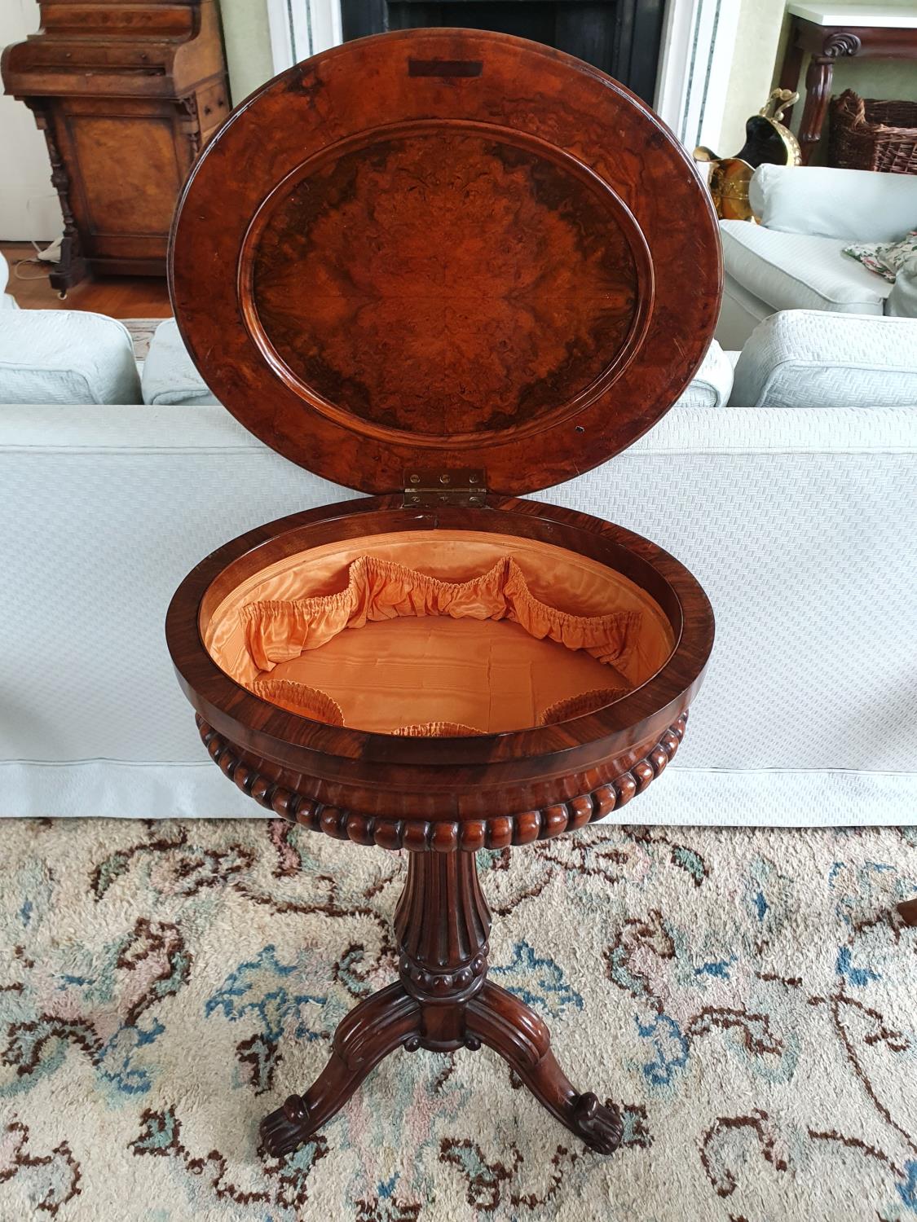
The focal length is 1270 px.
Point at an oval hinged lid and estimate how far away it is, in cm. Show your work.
Pixel: (444, 264)
Edge pixels: (170, 254), (718, 274)
Apparent size = √((718 − 170)² + (274 − 254)²) = 548 px
Actual size ≈ 57.5 cm
Distance from the camera = focal length × actual size / apparent size = 1270 × 57.5 / 548 = 133.3 cm
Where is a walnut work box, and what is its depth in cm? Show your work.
Pixel: (440, 397)
Edge pixels: (440, 1048), (457, 29)
Apparent size = √((457 − 440)² + (1048 − 29)²) = 1019 px
Actual size ≈ 108.6 cm
Distance from the camera = focal length × actual size / apparent size = 1270 × 108.6 / 1019 = 135.4 cm
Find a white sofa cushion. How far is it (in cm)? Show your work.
Pixel: (800, 270)
Edge pixels: (723, 244), (884, 300)
Apparent size = √((884 − 723)² + (300 − 244)²) = 170 px
Actual size ≈ 40.7 cm
Distance from the camera = focal length × actual size / apparent size = 1270 × 40.7 / 170 = 304.1 cm
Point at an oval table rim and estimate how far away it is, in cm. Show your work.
Pixel: (437, 752)
Edge pixels: (173, 660), (704, 664)
Apparent size = √((704 − 173)² + (664 − 660)²) = 531 px
Actual size ≈ 46.9 cm
Distance from the camera = focal length × actual size / apparent size = 1270 × 46.9 / 531 = 112.2 cm
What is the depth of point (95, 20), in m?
4.075
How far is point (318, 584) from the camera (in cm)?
145.5
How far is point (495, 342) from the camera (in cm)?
138.5
